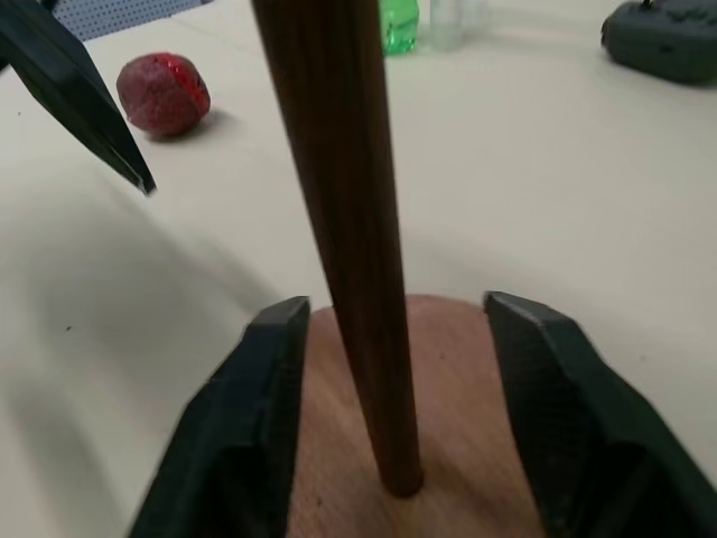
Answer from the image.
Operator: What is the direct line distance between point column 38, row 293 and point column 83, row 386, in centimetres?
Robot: Around 7.3cm.
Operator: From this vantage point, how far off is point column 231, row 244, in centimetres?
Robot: I'd estimate 23.1cm.
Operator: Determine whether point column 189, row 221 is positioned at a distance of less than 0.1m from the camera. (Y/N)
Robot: N.
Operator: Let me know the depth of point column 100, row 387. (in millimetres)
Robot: 176mm.
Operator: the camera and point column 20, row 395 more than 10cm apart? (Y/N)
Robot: Y.
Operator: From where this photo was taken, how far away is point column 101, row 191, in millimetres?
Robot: About 283mm from the camera.
